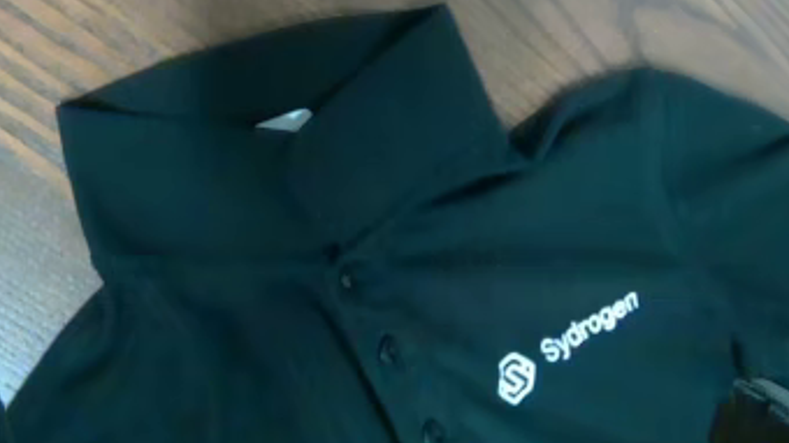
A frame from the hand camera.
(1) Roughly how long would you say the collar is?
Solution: 19.5 cm
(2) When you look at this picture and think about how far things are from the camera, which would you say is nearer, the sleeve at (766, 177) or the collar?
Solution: The collar
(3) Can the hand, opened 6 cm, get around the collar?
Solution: No
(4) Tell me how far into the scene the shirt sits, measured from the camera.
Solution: 35.1 cm
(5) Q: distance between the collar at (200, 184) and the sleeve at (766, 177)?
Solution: 32.0 cm
